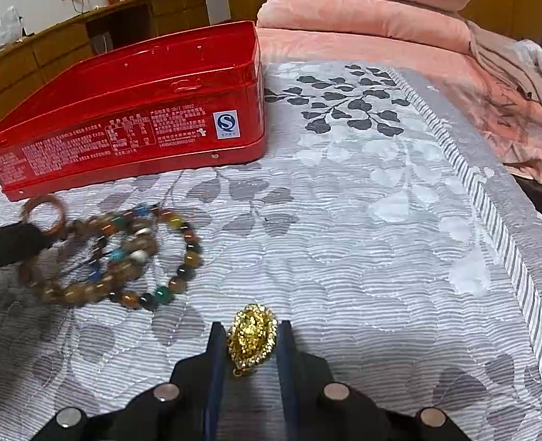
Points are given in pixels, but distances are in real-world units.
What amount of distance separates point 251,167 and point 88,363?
6.10 inches

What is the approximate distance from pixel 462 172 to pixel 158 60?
36.3cm

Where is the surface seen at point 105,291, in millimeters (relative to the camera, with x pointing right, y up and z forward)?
(-82, -34, 140)

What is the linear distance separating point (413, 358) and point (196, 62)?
0.391 metres

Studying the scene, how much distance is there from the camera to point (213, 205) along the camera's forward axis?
0.187 meters

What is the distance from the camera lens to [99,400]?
10.3 centimetres

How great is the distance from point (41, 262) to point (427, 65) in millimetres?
782

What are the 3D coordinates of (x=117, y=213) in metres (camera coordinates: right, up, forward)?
(-0.095, 0.006, 0.183)

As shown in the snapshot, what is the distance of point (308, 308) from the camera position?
13.1cm

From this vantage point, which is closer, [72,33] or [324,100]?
[324,100]

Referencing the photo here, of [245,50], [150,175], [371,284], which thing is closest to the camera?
[371,284]

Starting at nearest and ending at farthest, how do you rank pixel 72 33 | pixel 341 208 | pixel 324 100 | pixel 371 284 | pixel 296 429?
pixel 296 429 → pixel 371 284 → pixel 341 208 → pixel 324 100 → pixel 72 33

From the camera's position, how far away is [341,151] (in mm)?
219

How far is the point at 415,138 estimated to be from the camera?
0.231m

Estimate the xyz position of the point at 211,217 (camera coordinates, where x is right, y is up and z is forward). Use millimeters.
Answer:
(-33, 2, 178)

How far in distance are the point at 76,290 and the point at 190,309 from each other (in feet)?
0.207

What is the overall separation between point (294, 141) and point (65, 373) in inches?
8.17

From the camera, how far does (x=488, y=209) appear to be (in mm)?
168

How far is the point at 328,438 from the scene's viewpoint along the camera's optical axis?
59mm

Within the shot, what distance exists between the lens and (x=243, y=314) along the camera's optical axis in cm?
12.5

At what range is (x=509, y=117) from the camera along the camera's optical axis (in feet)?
1.831

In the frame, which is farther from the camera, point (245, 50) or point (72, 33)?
point (72, 33)

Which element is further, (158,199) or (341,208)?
(158,199)
